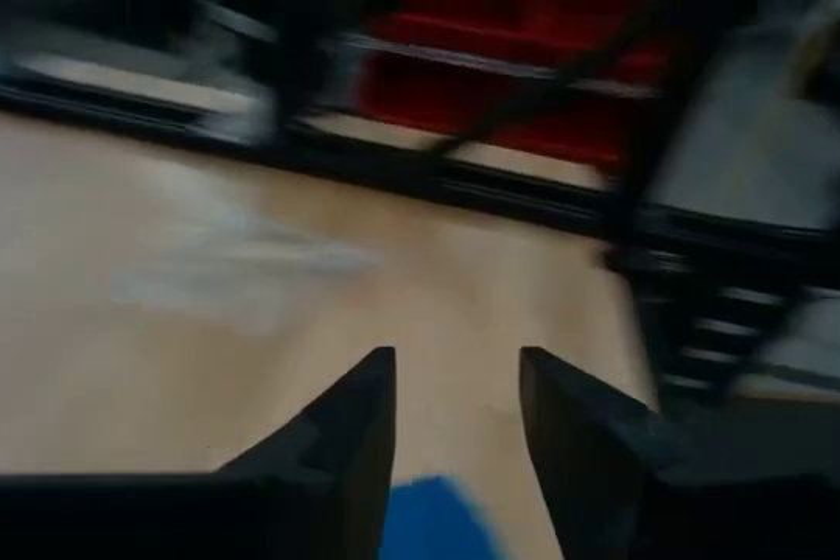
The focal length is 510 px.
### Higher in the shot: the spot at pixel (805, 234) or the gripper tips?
The spot at pixel (805, 234)

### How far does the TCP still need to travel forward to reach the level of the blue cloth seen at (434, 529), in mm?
106 mm

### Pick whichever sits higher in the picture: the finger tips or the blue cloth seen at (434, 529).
The finger tips

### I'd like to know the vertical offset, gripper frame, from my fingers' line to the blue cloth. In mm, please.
Down: 155 mm

